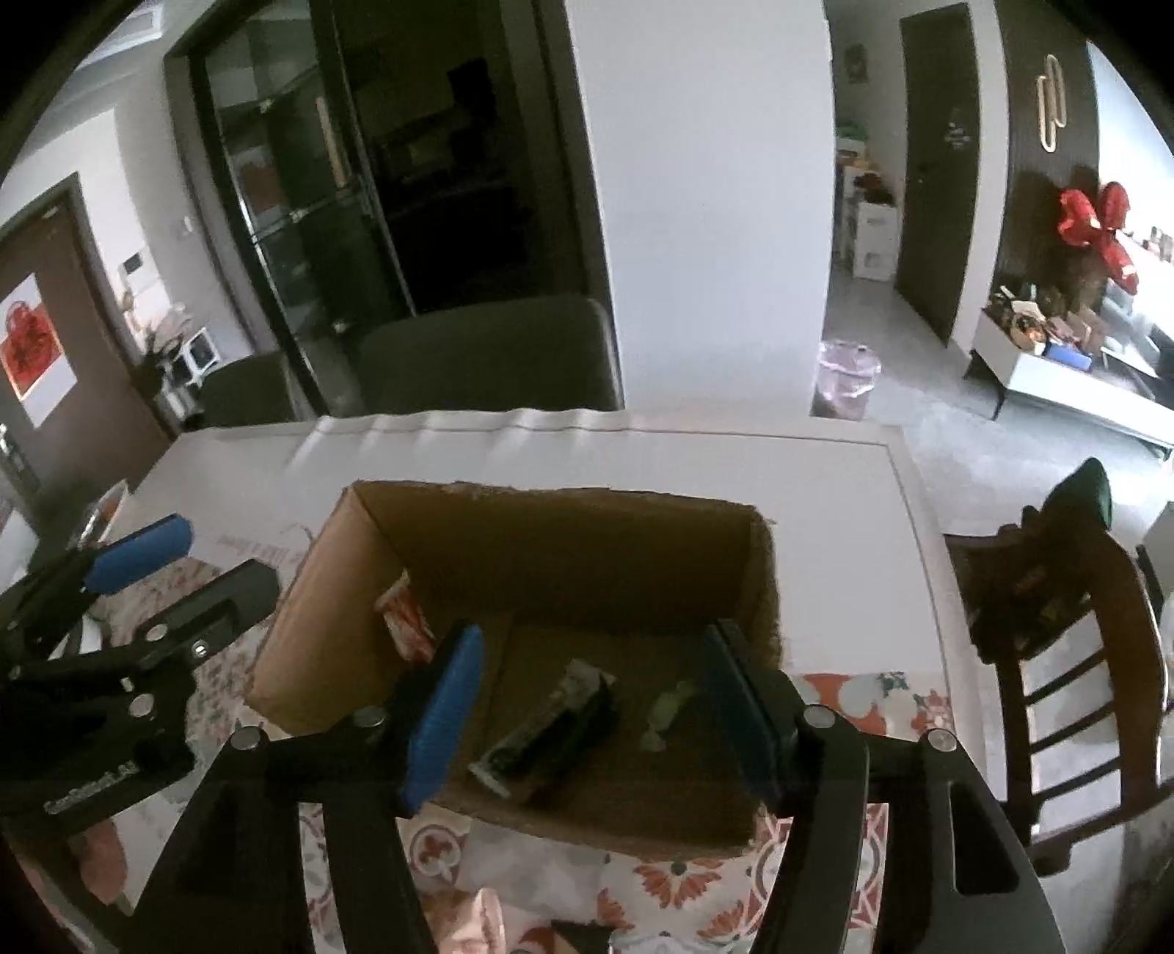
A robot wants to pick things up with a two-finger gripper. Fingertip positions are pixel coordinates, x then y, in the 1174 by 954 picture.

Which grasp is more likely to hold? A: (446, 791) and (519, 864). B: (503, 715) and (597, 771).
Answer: B

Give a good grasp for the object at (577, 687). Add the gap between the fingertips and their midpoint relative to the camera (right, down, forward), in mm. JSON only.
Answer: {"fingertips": [[518, 712], [588, 767]], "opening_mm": 60, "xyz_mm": [-27, 149, 261]}

